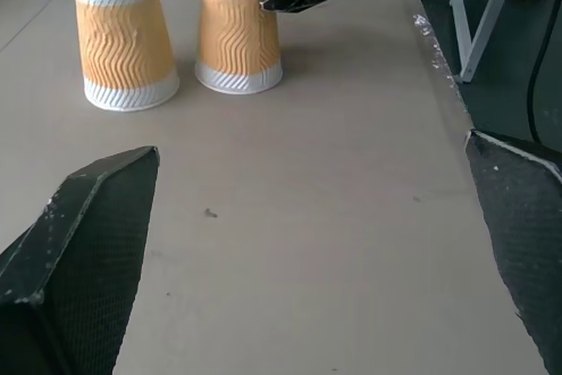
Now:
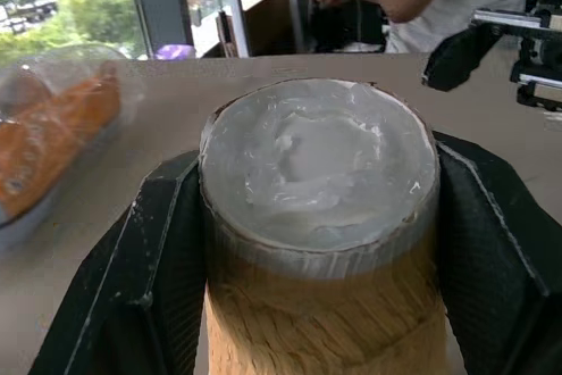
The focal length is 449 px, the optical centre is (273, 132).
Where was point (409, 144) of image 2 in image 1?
moved
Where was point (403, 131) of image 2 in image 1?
moved
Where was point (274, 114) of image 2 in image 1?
moved
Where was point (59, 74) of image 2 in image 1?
out of view
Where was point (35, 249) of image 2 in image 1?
out of view
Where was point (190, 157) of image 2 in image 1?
on the gripper
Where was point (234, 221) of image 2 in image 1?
moved
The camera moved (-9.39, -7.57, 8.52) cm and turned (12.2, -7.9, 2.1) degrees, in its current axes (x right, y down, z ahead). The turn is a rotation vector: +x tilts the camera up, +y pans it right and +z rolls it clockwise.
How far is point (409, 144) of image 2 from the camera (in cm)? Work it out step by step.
Match in image 1: it moved, so can't triangulate
Depth by eye ≈ 8.5 cm
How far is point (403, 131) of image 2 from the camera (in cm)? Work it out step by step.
Match in image 1: it moved, so can't triangulate
Depth by eye ≈ 8.8 cm
